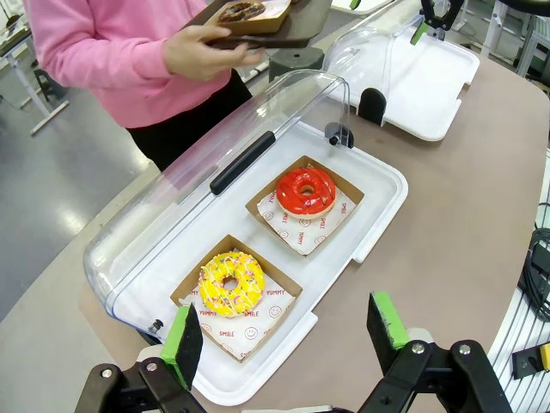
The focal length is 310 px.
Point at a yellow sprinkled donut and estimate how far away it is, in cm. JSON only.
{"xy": [239, 266], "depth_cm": 43.1}
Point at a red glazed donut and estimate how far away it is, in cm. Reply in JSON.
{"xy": [306, 191], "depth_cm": 50.0}
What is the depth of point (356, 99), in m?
0.59
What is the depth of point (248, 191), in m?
0.53
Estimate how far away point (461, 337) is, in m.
0.37
